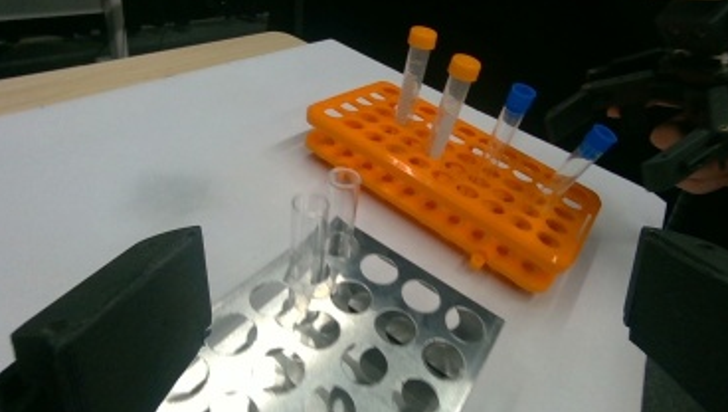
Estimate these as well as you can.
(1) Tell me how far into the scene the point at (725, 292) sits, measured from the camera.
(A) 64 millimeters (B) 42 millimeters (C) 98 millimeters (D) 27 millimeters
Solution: (A)
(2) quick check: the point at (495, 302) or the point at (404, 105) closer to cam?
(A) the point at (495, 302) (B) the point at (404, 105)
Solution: (A)
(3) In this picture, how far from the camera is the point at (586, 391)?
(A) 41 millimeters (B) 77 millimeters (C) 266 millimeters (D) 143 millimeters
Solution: (C)
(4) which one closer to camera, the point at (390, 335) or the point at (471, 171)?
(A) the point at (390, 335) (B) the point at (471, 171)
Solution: (A)
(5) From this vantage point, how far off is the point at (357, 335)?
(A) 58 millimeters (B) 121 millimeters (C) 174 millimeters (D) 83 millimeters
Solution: (C)
